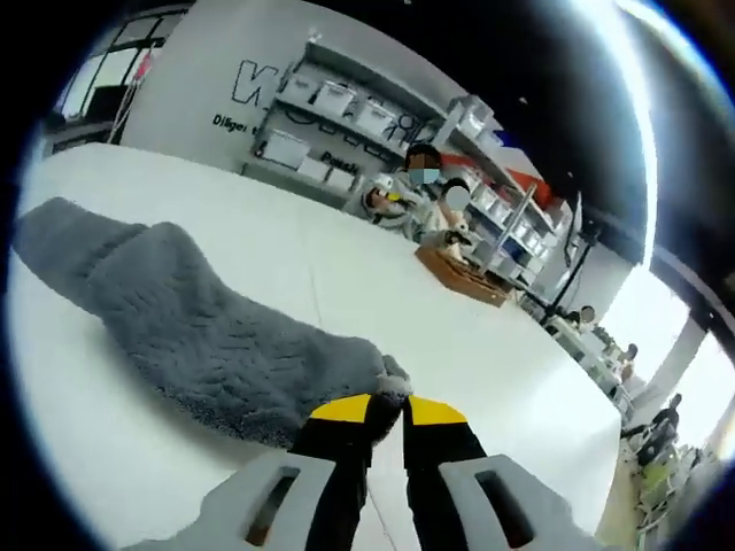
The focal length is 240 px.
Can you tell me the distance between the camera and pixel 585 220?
12.108 feet

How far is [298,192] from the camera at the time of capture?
89.76 inches

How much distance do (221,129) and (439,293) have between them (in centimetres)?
256.6

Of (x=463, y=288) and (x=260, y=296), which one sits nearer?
(x=260, y=296)

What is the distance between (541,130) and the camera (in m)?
2.241

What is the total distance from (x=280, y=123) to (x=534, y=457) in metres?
2.762

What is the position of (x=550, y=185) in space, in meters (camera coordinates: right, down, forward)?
(3.143, -1.888, 3.435)

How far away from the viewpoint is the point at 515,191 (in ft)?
9.059

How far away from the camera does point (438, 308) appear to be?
538mm

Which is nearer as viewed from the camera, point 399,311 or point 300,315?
point 300,315

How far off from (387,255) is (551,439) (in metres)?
0.620

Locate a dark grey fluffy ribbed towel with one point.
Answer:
(184, 333)

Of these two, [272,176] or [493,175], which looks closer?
[272,176]

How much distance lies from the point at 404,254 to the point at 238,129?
2269 mm

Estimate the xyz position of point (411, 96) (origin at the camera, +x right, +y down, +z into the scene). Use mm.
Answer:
(265, -1688, 1665)

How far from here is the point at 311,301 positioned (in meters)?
0.322

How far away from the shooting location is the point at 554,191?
11.564 ft

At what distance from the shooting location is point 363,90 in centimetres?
190.7
